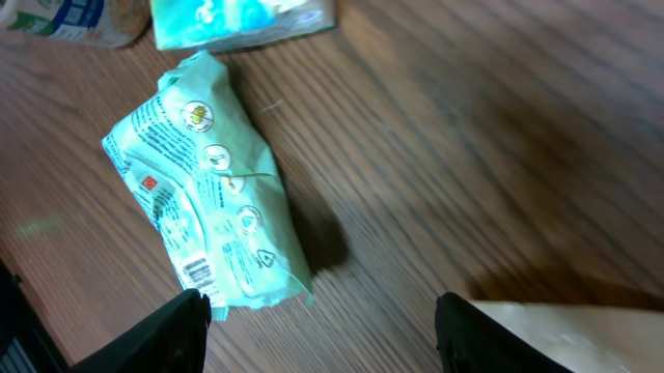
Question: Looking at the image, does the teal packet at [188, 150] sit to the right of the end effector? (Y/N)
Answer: N

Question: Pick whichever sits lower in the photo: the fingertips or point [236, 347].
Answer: point [236, 347]

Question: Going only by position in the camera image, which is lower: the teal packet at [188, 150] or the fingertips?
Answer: the fingertips

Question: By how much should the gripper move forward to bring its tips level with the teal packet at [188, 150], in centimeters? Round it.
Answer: around 7 cm

